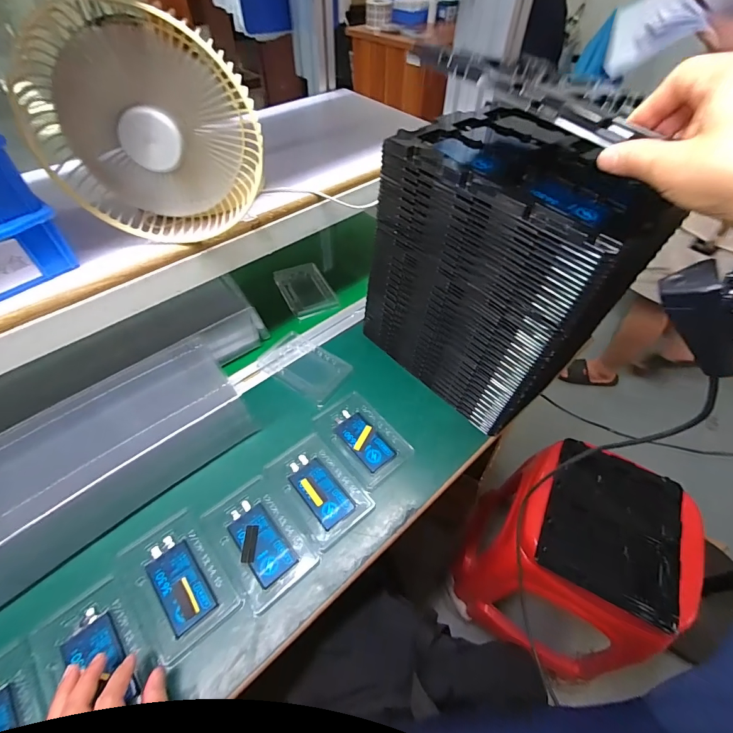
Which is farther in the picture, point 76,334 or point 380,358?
point 380,358

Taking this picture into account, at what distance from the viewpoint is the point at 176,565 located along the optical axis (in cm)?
41.2

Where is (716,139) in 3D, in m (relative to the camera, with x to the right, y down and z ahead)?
(0.190, -0.123, 0.205)

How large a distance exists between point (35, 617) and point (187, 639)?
154mm

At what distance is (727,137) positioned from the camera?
0.664ft

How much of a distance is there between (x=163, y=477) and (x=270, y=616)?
201mm

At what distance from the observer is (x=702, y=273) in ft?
0.738

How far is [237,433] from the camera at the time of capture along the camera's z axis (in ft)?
1.671

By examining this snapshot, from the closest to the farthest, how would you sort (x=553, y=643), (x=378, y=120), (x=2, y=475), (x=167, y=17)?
(x=167, y=17) → (x=2, y=475) → (x=378, y=120) → (x=553, y=643)

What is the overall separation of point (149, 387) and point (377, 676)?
0.436 m

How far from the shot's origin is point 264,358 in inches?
23.78

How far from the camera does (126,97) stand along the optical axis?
1.155 ft

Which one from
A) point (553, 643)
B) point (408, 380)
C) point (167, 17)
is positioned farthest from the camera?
point (553, 643)

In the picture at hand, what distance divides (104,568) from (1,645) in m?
0.095

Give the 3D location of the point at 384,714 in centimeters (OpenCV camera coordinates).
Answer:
(1.9, 36.5, 39.8)

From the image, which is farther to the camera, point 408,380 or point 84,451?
point 408,380

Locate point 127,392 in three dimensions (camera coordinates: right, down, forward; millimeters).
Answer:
(-293, 32, 466)

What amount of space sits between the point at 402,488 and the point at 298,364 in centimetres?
25.0

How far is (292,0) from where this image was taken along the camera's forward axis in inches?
26.66

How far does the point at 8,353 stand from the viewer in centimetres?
35.9

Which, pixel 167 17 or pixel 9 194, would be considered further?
pixel 9 194

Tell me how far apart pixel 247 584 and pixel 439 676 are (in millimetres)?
244

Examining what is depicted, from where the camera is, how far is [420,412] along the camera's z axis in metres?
0.552
